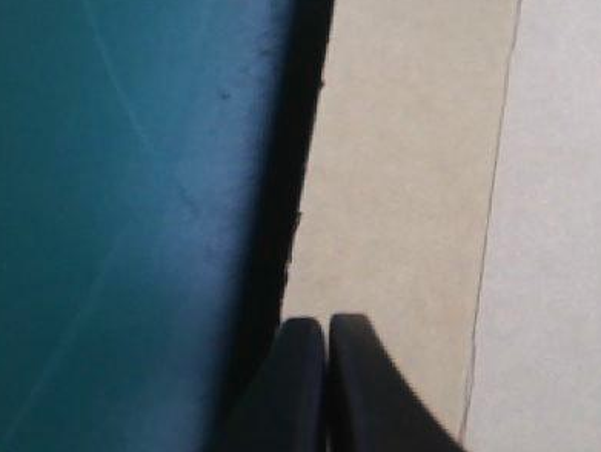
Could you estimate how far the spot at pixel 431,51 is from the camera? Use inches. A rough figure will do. 11
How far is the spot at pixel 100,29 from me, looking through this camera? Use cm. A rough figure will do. 26
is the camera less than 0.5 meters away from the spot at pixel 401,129 Yes
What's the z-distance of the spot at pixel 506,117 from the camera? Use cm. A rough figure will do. 29
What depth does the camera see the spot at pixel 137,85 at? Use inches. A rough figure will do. 10
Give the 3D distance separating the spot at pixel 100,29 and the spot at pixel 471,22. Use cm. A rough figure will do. 14
